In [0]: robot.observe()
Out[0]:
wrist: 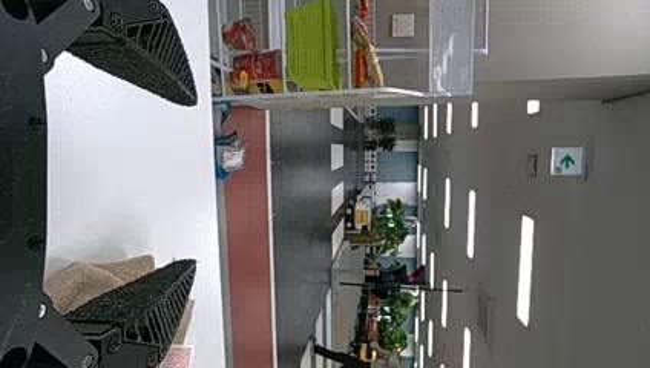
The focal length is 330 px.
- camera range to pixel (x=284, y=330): 3.6 m
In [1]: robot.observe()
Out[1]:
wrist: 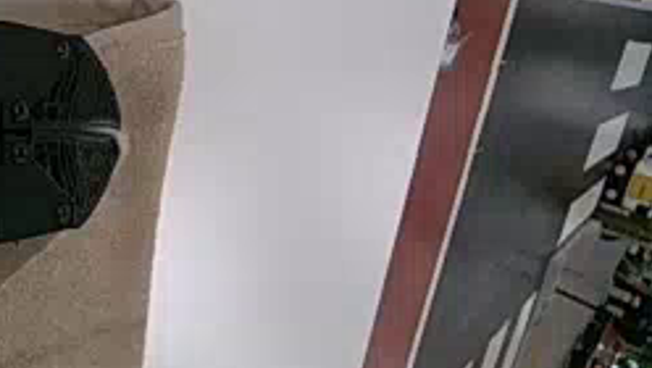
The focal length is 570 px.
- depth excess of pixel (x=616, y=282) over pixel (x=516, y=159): 5.5 m
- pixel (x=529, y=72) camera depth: 3.5 m
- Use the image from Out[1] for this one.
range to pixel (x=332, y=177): 0.5 m
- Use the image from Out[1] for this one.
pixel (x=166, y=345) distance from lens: 0.4 m
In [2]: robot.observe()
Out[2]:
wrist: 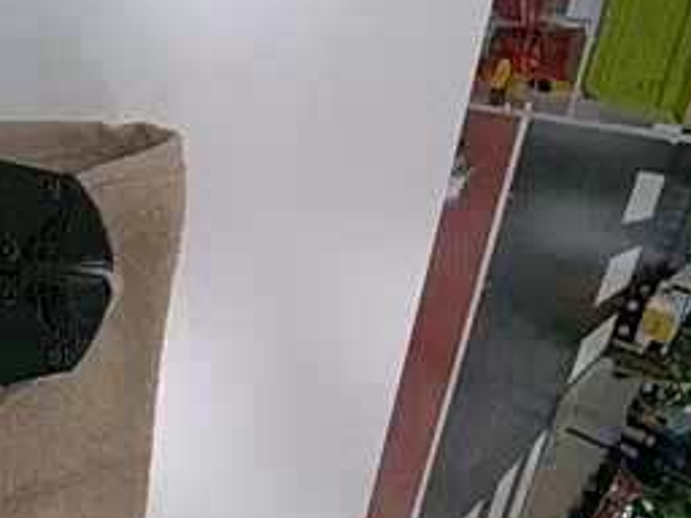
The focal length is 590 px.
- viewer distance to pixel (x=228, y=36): 0.3 m
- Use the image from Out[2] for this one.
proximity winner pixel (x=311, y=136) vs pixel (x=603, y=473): pixel (x=311, y=136)
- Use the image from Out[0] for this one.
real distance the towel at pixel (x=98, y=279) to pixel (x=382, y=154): 10.6 m
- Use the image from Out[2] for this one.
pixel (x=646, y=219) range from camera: 7.3 m
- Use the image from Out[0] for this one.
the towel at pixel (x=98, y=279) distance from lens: 0.3 m
